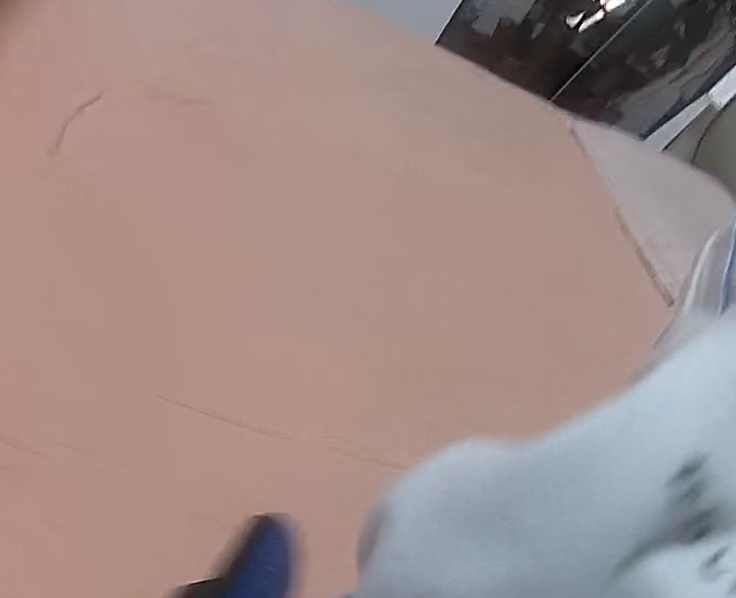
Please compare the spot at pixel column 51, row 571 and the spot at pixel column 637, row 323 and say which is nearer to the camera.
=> Closer: the spot at pixel column 51, row 571
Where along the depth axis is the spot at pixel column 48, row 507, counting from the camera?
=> It's about 0.279 m away.
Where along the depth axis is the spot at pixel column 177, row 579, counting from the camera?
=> Roughly 0.284 m from the viewpoint.
